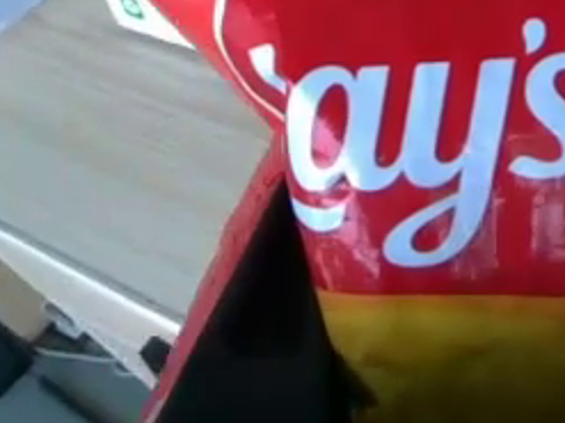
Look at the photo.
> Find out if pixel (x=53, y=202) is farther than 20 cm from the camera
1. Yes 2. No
1
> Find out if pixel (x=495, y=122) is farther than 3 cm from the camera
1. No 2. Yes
2
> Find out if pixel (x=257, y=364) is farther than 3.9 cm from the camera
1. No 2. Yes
2
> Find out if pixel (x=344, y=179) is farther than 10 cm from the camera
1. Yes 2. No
2
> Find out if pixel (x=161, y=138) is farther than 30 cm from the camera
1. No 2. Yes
2
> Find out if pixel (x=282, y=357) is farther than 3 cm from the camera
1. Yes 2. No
1
